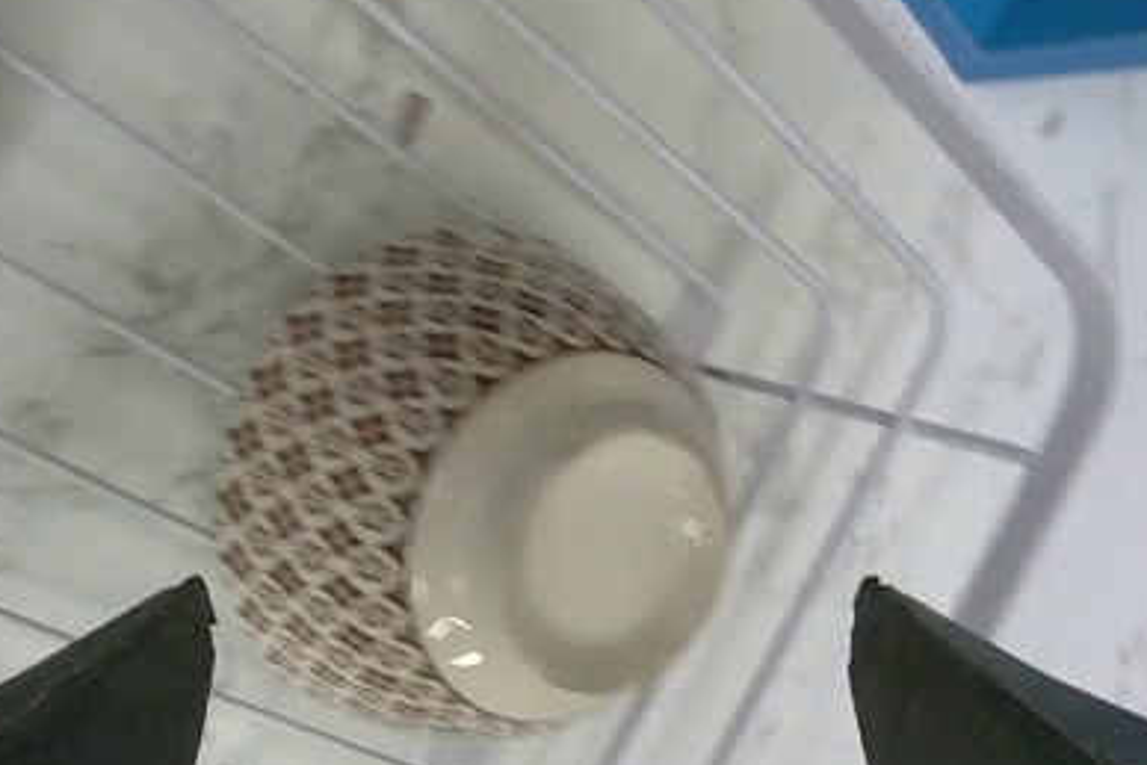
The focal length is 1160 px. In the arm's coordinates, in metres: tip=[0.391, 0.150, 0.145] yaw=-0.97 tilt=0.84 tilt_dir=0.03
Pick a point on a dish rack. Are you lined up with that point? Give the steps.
Dish rack: pixel (143, 69)
Spot straight below the gripper: (305, 496)
Gap right in the image ≈ -0.015 m
Gap up in the image ≈ 0.082 m
Image right, in the arm's axes = (cos(yaw), sin(yaw)) = (cos(-0.97), sin(-0.97)) = (0.565, -0.825)
Image up, in the arm's axes = (-sin(yaw), cos(yaw)) = (0.825, 0.565)
Move = gap right · image right + gap up · image up = -0.015 · (0.565, -0.825) + 0.082 · (0.825, 0.565) = (0.059, 0.059) m
Target = tip + move = (0.391, 0.150) + (0.059, 0.059) = (0.450, 0.209) m
Distance to move = √(0.059² + 0.059²) = 0.083 m
Lined up (within 0.02 m)? 0.083 ≥ 0.02, so no
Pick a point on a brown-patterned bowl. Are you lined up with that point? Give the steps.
Brown-patterned bowl: pixel (373, 370)
Spot straight below the gripper: (305, 496)
Gap right in the image ≈ 0.011 m
Gap up in the image ≈ 0.024 m
Image right, in the arm's axes = (cos(yaw), sin(yaw)) = (cos(-0.97), sin(-0.97)) = (0.565, -0.825)
Image up, in the arm's axes = (-sin(yaw), cos(yaw)) = (0.825, 0.565)
Move = gap right · image right + gap up · image up = 0.011 · (0.565, -0.825) + 0.024 · (0.825, 0.565) = (0.026, 0.004) m
Target = tip + move = (0.391, 0.150) + (0.026, 0.004) = (0.417, 0.154) m
Distance to move = √(0.026² + 0.004²) = 0.026 m
Lined up (within 0.02 m)? 0.026 ≥ 0.02, so no
